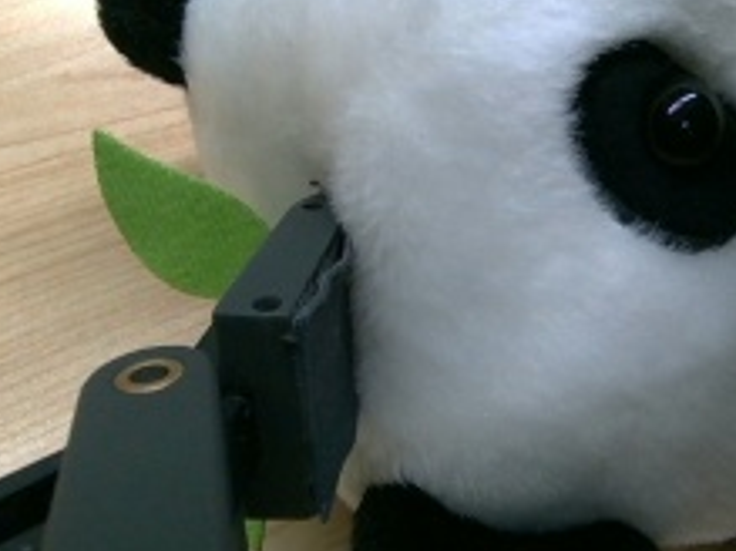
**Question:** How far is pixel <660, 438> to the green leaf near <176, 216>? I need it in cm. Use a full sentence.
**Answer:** The segment joining pixel <660, 438> and the green leaf near <176, 216> has a length of 9.9 centimetres.

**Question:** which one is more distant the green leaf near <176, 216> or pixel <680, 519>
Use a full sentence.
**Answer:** In terms of distance to the camera, between the green leaf near <176, 216> and pixel <680, 519> the larger belongs to the green leaf near <176, 216>.

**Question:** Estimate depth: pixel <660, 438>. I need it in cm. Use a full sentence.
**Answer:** The estimated depth of pixel <660, 438> from the camera is 7.8 centimetres.

